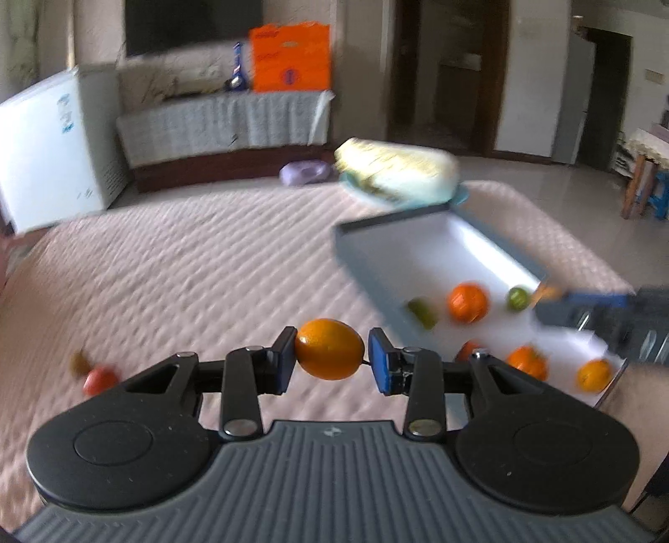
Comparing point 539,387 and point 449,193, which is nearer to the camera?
point 539,387

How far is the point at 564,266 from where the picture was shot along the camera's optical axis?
352 millimetres

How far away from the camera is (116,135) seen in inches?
57.34

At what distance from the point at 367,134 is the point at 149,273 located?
2024 mm

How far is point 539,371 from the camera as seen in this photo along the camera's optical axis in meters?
0.19

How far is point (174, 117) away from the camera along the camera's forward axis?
1403 millimetres

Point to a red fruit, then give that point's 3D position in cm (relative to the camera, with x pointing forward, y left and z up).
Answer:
(100, 379), at (18.0, 18.2, -9.2)

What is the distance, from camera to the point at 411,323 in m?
0.23

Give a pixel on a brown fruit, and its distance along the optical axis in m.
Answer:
(79,363), 0.197 m

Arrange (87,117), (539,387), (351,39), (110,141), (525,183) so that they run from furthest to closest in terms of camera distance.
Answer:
(525,183) > (351,39) > (110,141) > (87,117) > (539,387)

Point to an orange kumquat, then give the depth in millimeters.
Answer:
(330, 348), 134 millimeters

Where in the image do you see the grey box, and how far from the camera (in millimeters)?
(363, 275), 296 millimeters

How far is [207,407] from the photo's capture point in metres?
0.20

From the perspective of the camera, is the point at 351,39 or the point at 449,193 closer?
the point at 449,193

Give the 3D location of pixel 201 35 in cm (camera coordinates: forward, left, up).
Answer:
(140.8, 80.6, 138.5)

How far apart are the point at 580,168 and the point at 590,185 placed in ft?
1.94

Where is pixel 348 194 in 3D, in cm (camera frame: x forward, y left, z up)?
(49.5, -2.5, 10.9)

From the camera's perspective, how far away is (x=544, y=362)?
19.6cm

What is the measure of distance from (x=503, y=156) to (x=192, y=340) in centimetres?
284.6

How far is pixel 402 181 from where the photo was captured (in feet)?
1.47

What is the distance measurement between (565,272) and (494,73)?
2.44 metres
